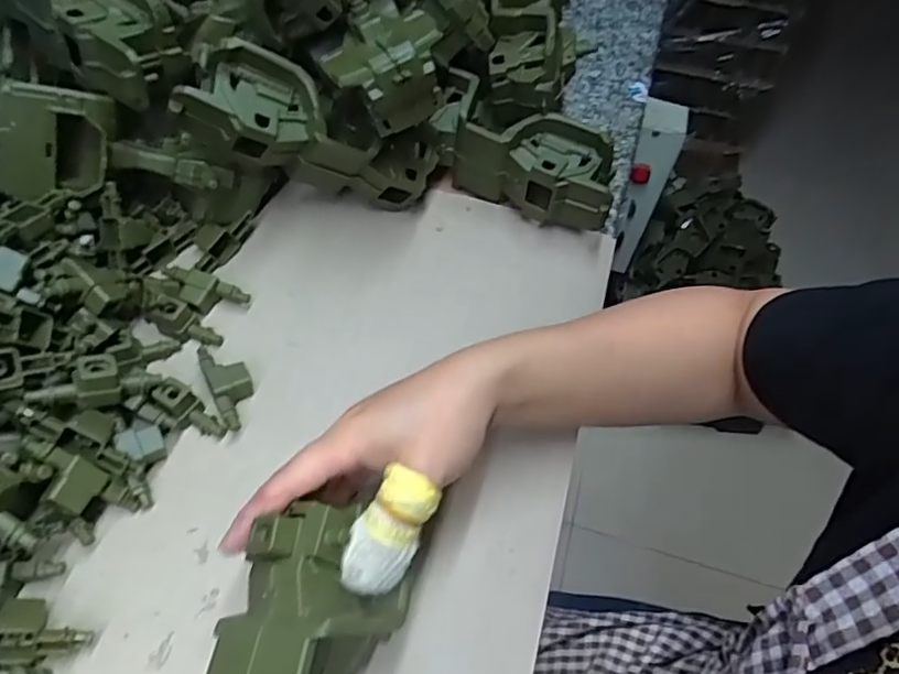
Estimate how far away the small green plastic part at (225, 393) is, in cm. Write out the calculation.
Endpoints: (202, 344), (238, 430)
Real span: about 6.0 cm
Span in pixels = sqrt((238 - 202)^2 + (430 - 344)^2) = 93 px
Focal length: about 620 px
Depth = focal length * real span / span in pixels = 620 * 6.0 / 93 = 40.0 cm
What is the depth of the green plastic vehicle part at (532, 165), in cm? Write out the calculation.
Endpoints: (451, 171), (611, 171)
Real span: about 12.7 cm
Span in pixels = 611 - 451 = 160 px
Depth = focal length * real span / span in pixels = 620 * 12.7 / 160 = 49.2 cm
